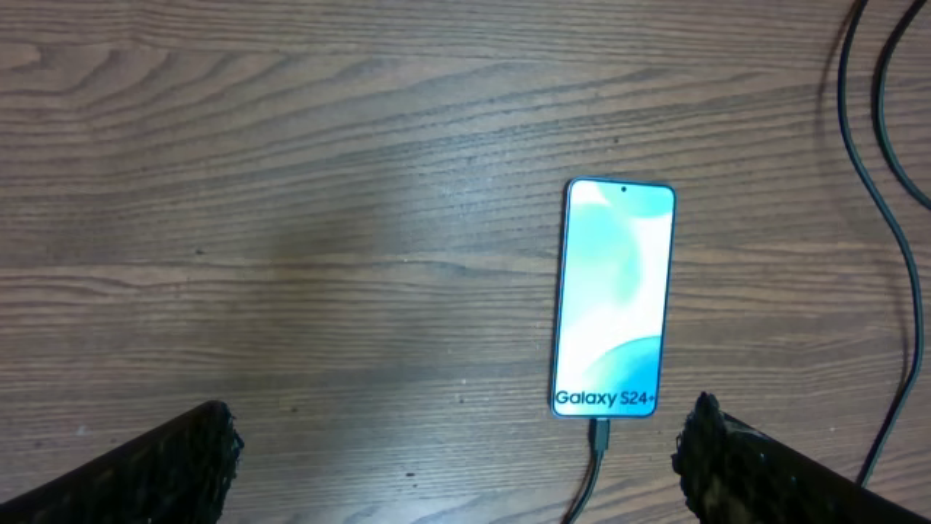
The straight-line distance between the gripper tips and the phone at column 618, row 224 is 9.6 inches.
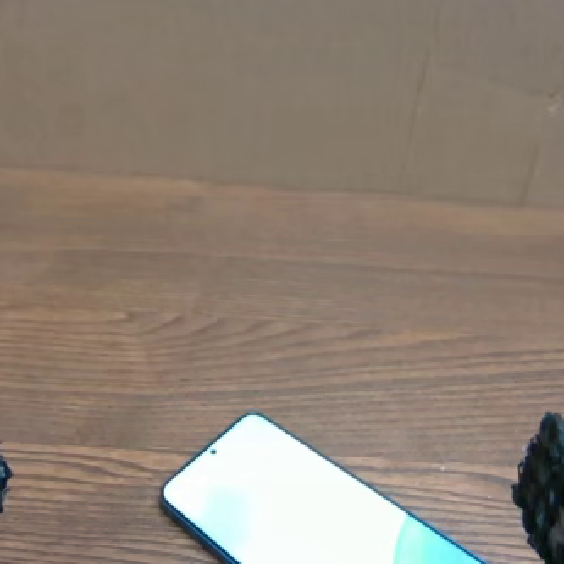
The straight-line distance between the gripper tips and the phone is 7.5 inches.
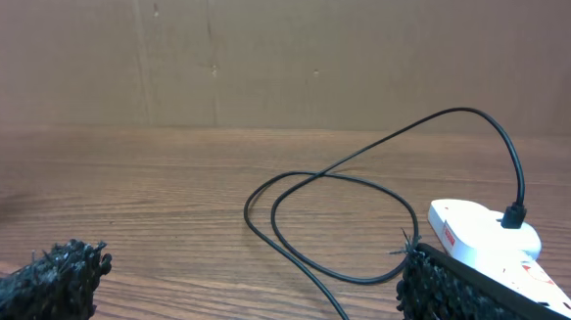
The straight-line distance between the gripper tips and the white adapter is 10.8 inches.
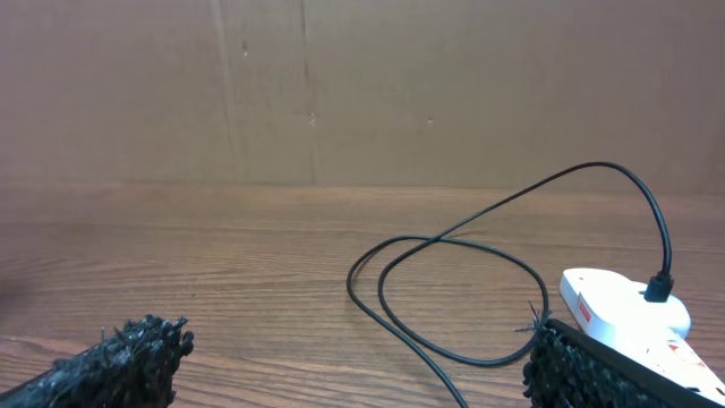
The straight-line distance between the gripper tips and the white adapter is 10.8 inches.
